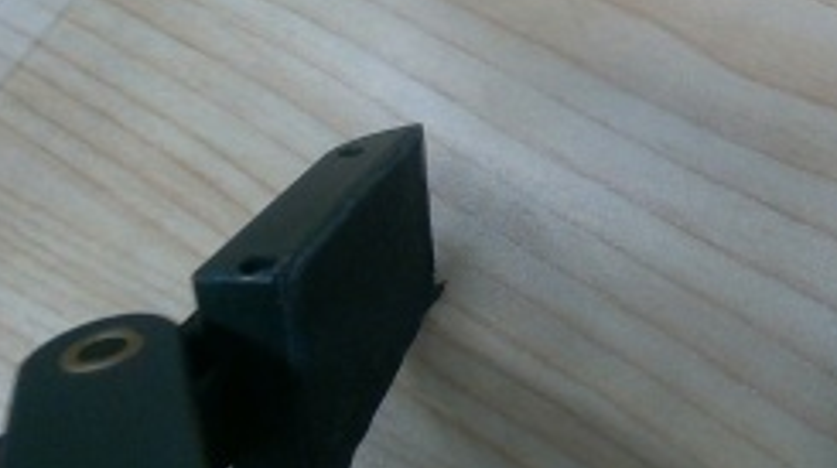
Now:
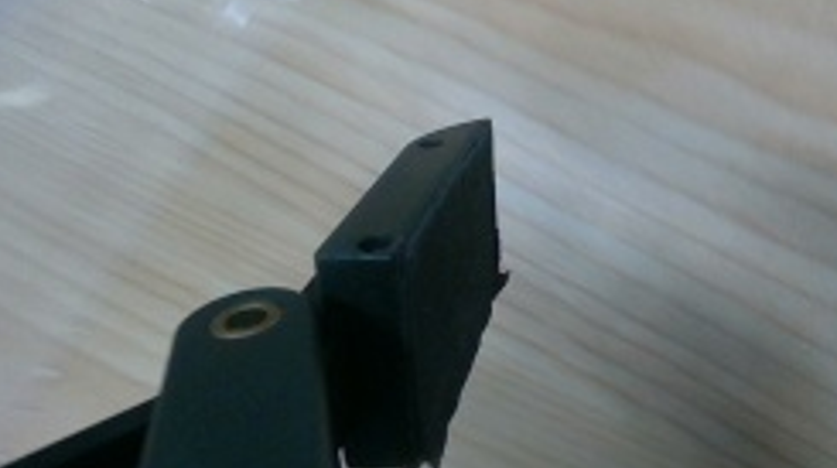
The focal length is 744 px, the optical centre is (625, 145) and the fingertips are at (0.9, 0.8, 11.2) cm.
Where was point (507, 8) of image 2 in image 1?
out of view
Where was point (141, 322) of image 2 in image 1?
out of view
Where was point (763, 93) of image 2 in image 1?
[711, 56]
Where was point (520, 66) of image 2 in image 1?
[408, 15]
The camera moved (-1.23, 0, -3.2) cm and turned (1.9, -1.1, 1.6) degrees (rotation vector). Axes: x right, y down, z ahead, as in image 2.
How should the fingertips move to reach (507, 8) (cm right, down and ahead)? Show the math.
Same point in image 1: out of view, so can't triangulate
Depth by eye ≈ 16.5 cm
Right of the camera = (x - centre x) * depth / focal length = (507 - 625) * 16.5 / 744 = -2.6 cm
Down from the camera = (y - centre y) * depth / focal length = (8 - 145) * 16.5 / 744 = -3.0 cm
From the fingertips = (right, down, depth) - fingertips = (-2.6, -3.0, 16.5) - (0.9, 0.8, 11.2) = (-3.5, -3.8, 5.3) cm
Between the fingers? no
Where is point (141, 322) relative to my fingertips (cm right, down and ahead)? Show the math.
Same point in image 1: out of view, so can't triangulate
Depth by eye ≈ 13.1 cm
Right of the camera = (x - centre x) * depth / focal length = (141 - 625) * 13.1 / 744 = -8.5 cm
Down from the camera = (y - centre y) * depth / focal length = (322 - 145) * 13.1 / 744 = 3.1 cm
From the fingertips = (right, down, depth) - fingertips = (-8.5, 3.1, 13.1) - (0.9, 0.8, 11.2) = (-9.4, 2.3, 1.9) cm
Between the fingers? no
